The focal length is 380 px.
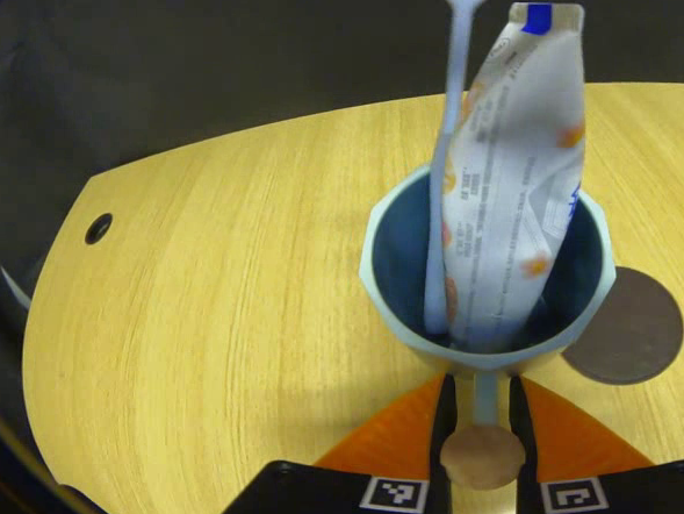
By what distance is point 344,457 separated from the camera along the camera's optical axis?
3.75 inches

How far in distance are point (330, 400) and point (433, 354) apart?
165mm

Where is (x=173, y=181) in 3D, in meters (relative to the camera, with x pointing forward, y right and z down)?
(0.498, -0.256, -0.110)

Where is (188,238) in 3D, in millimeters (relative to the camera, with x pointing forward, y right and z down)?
(414, -184, -18)

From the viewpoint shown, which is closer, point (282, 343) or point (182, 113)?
point (282, 343)

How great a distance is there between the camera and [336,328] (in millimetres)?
286

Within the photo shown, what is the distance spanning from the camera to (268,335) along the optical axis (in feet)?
1.002

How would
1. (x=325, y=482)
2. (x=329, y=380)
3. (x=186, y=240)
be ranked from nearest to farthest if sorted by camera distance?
1. (x=325, y=482)
2. (x=329, y=380)
3. (x=186, y=240)

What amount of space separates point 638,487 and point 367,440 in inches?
3.10

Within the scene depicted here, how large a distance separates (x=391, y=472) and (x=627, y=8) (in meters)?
0.487

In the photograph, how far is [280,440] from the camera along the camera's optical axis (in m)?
0.246

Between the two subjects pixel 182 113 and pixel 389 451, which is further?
pixel 182 113

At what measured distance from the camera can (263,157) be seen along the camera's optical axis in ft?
1.464

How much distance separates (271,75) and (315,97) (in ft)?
0.213

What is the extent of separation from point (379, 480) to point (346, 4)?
405mm

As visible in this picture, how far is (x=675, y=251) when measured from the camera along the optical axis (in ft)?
0.672

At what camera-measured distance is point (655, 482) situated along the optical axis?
4.9 centimetres

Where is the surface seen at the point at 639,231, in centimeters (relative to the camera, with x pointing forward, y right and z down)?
(22.7, 23.5, -1.9)

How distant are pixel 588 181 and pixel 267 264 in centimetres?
31.0

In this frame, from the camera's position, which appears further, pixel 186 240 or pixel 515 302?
pixel 186 240

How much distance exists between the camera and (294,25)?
321mm

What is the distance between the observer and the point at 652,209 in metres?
0.232

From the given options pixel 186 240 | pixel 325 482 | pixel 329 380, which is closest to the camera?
pixel 325 482
